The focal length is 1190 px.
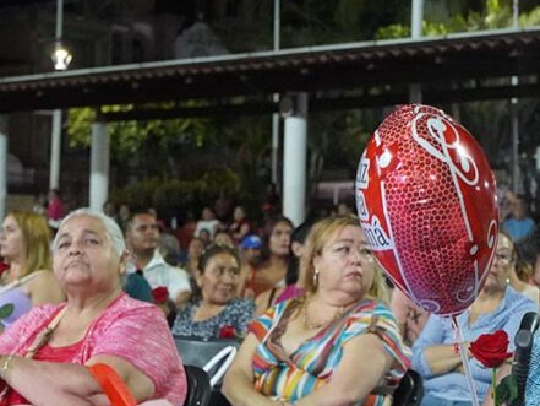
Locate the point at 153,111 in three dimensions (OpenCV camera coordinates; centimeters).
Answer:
(-182, -143, 1890)

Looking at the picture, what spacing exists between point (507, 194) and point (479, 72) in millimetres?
1830

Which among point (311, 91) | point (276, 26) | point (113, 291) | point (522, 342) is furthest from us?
point (276, 26)

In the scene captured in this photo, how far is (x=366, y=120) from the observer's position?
1376 inches

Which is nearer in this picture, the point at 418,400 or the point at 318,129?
the point at 418,400

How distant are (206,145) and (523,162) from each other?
47.4ft

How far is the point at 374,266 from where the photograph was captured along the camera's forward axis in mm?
4678

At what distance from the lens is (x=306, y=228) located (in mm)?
6990

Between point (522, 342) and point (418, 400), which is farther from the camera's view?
point (418, 400)

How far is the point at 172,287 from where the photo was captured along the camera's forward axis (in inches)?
338

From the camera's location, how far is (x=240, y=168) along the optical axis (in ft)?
126

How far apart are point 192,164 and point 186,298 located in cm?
3338

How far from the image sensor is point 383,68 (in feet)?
46.9

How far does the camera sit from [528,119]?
2614 cm

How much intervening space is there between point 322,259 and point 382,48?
8843mm

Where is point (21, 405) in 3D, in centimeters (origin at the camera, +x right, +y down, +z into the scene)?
(-79, 64, 383)

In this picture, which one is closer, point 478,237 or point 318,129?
point 478,237

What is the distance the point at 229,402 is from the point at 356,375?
90 cm

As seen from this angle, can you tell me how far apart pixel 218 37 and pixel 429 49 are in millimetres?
34409

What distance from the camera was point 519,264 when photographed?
6005 mm

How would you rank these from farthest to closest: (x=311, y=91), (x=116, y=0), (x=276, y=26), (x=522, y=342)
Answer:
(x=116, y=0) → (x=276, y=26) → (x=311, y=91) → (x=522, y=342)

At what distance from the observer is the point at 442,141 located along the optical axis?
284 centimetres

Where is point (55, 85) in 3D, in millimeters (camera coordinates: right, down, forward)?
(-3082, -1691, 17491)
